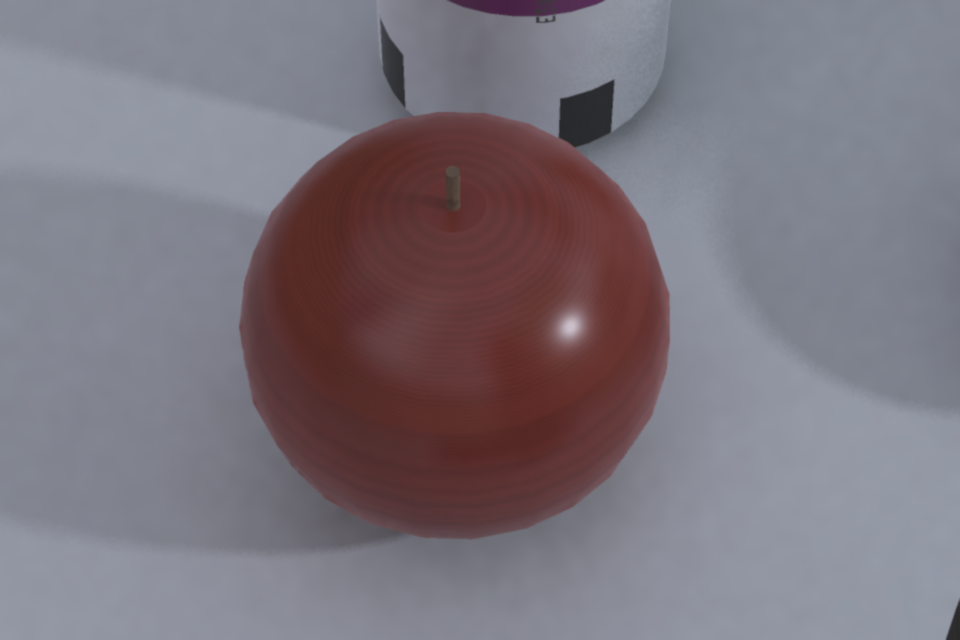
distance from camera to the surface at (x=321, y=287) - 445 millimeters.
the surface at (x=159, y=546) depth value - 494 millimeters.
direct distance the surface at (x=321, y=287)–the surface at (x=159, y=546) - 80 millimeters.
